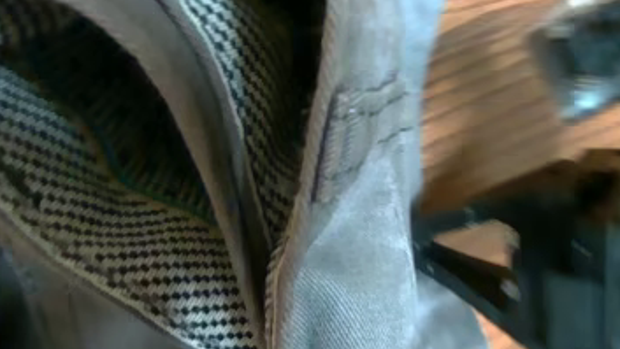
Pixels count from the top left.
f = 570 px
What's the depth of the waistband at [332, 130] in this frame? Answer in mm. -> 90
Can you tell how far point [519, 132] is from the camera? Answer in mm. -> 282
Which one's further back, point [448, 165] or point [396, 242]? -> point [448, 165]
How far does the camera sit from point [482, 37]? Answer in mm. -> 270
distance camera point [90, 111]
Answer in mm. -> 145
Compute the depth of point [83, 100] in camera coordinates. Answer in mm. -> 144
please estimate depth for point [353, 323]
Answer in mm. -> 91
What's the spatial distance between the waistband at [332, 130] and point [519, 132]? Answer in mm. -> 217
